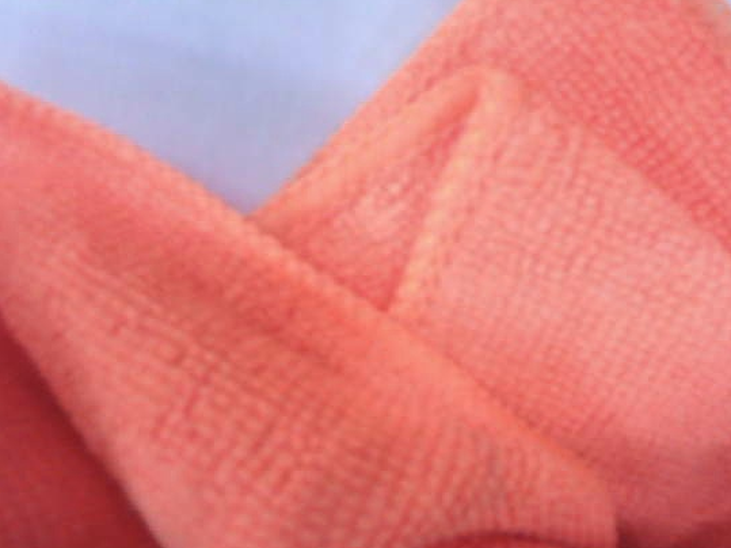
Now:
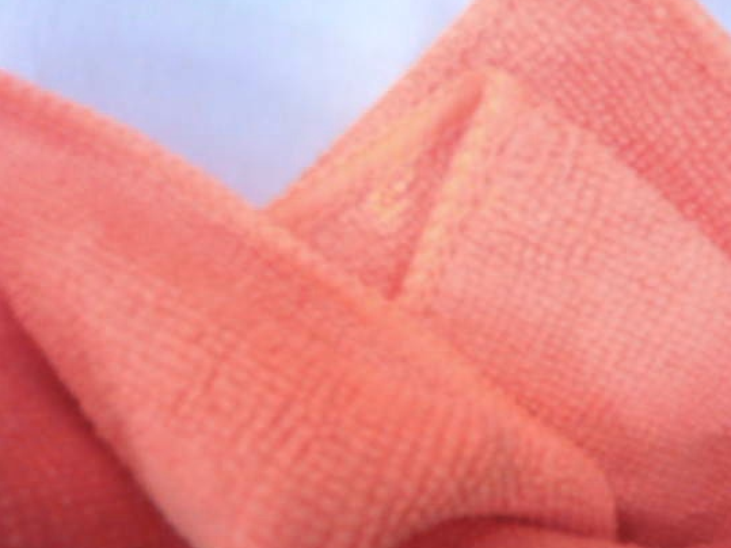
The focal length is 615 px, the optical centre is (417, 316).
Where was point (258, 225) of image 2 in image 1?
moved
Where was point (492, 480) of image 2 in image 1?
moved
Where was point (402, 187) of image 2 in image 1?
moved
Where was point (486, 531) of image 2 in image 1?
moved
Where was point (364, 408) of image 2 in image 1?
moved
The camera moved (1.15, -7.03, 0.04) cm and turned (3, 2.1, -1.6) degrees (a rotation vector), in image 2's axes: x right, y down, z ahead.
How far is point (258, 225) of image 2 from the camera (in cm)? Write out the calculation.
In image 1: it moved, so can't triangulate
Depth by eye ≈ 9.3 cm
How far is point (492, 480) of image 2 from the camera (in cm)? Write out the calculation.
In image 1: it moved, so can't triangulate
Depth by eye ≈ 8.0 cm
